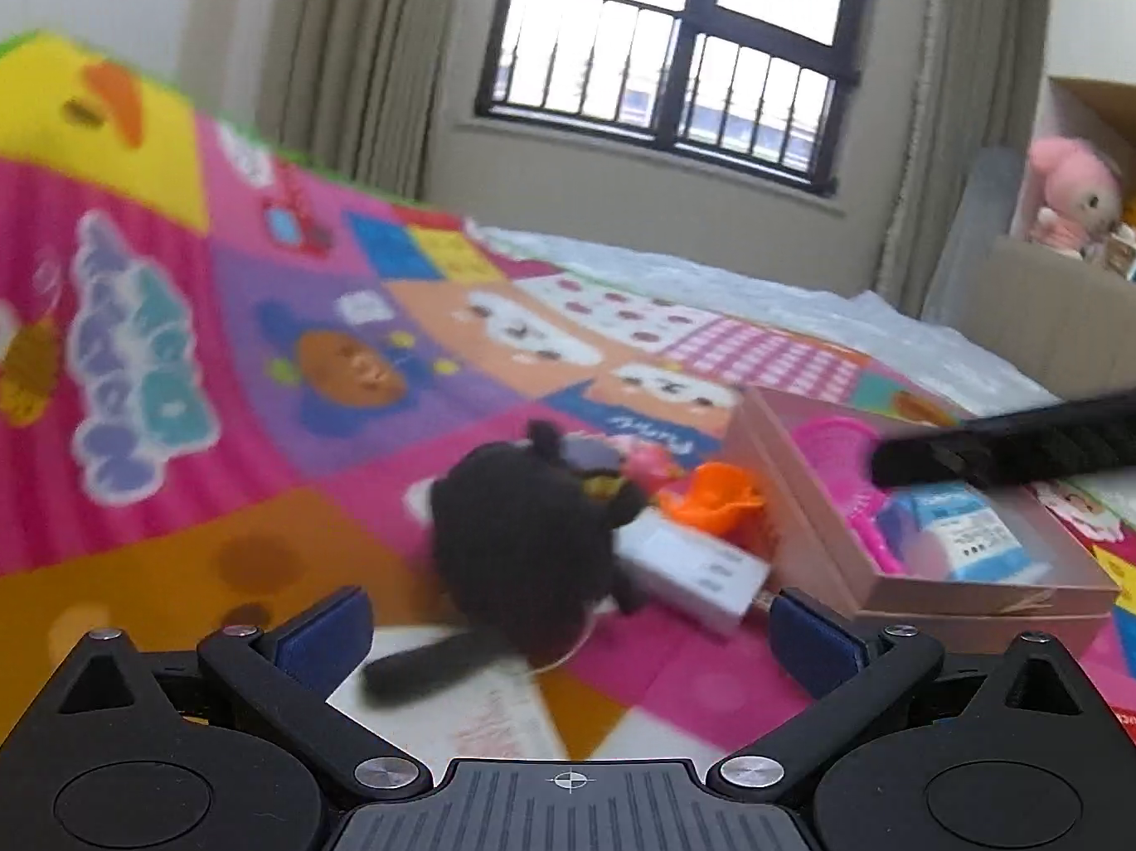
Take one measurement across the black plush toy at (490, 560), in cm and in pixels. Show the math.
Physical span ~ 7.7 cm
Edges: (449, 472), (536, 660)
Span in pixels = sqrt((536 - 449)**2 + (660 - 472)**2) = 207 px
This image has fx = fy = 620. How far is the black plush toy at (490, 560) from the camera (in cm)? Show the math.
Distance = focal length * physical span / span in pixels = 620 * 7.7 / 207 = 23.1 cm
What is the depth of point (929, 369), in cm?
86.8
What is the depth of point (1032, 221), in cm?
122.9
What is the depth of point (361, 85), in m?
1.526
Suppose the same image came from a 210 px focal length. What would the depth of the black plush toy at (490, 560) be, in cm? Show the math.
Distance = focal length * physical span / span in pixels = 210 * 7.7 / 207 = 7.8 cm
